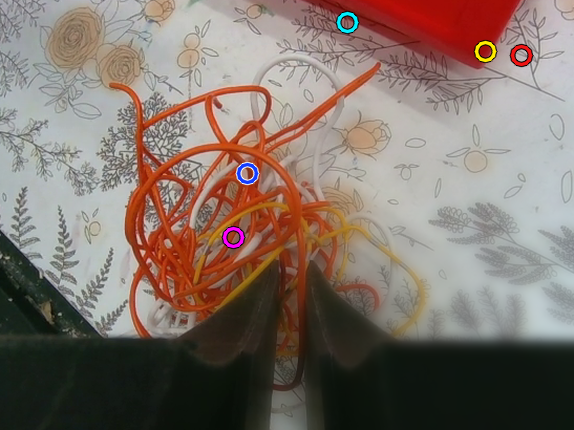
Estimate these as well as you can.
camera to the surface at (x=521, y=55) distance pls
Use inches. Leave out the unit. 6.7
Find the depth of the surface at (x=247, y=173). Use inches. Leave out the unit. 6.2
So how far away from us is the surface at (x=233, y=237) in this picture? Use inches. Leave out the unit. 5.8
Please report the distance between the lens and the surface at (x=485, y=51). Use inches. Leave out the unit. 5.6
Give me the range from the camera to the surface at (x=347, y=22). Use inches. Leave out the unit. 7.7
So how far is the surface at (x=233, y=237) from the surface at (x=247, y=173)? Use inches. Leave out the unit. 1.0
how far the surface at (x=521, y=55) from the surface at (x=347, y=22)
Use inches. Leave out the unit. 3.1
